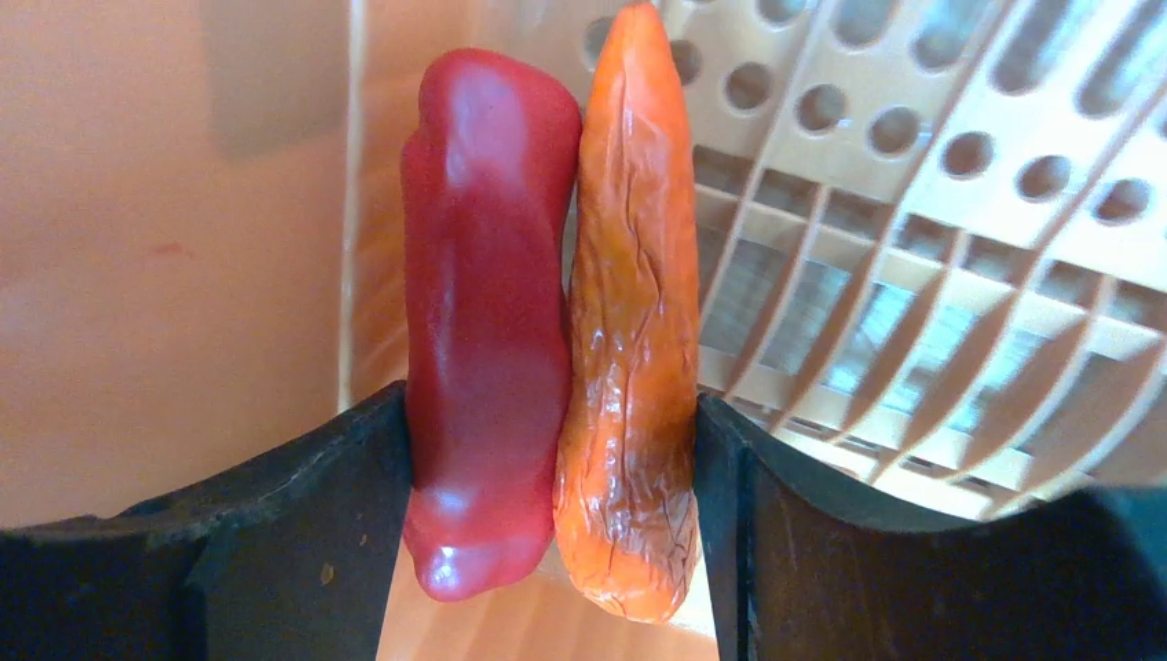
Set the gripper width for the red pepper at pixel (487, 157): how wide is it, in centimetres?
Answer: 3.1 cm
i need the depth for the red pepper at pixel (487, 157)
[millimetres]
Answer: 106 mm
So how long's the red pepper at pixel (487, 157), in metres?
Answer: 0.112 m
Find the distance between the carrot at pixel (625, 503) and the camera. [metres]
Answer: 0.127 m
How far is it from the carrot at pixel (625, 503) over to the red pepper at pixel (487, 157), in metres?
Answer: 0.076 m
